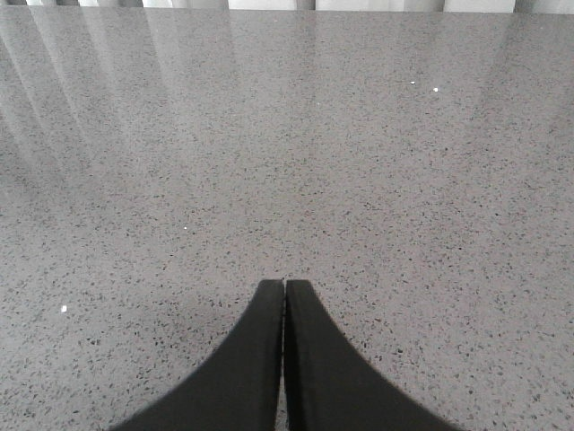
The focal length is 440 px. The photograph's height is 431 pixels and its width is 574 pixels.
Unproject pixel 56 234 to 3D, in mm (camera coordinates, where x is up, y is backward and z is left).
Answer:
(-24, -356, 182)

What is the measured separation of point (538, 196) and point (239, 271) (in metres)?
0.26

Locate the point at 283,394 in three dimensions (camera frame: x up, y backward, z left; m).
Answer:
(-0.044, -0.103, 0.000)

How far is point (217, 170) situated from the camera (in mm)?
406

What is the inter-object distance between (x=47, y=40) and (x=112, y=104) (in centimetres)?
20.7

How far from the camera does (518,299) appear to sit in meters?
0.30

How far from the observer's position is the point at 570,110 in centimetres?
45.5

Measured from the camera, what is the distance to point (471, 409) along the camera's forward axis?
0.832 feet

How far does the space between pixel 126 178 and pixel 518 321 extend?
0.33m

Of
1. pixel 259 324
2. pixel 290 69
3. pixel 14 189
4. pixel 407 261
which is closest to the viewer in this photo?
pixel 259 324

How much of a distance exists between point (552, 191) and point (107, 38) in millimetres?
566

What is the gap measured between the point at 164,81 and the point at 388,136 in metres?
0.27

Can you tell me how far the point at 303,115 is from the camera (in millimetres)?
466

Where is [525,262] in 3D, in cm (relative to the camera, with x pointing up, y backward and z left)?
(-4.2, -32.4, -17.5)

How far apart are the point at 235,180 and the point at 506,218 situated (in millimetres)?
227

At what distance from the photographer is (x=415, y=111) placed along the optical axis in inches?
18.26

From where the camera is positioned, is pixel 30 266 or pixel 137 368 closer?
pixel 137 368

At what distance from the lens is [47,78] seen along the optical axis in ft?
1.76

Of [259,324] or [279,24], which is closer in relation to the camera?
[259,324]

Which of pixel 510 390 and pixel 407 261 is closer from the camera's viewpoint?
pixel 510 390

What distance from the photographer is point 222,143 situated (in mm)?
436

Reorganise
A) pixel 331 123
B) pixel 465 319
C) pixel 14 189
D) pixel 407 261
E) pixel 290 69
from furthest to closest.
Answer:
pixel 290 69 → pixel 331 123 → pixel 14 189 → pixel 407 261 → pixel 465 319

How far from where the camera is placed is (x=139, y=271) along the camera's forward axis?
1.074 feet
